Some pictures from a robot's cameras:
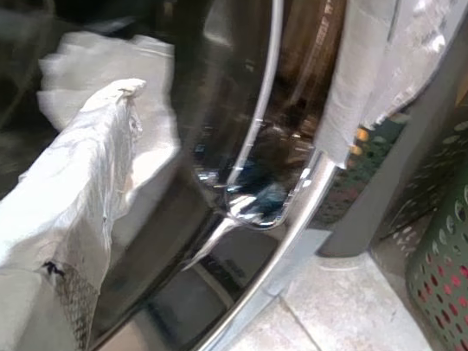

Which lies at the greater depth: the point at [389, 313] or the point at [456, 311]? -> point at [389, 313]
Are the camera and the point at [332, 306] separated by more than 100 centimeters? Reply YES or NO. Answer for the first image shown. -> NO.
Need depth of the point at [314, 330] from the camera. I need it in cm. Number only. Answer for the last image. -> 68.2
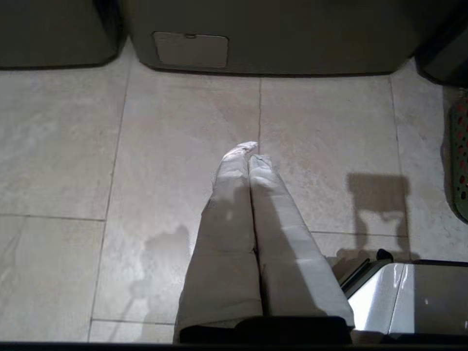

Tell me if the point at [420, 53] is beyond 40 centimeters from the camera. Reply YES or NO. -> YES.
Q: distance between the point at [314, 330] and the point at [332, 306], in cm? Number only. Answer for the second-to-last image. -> 3.8
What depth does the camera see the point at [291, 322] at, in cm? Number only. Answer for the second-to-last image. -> 68.7
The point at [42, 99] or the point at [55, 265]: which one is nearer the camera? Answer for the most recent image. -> point at [55, 265]
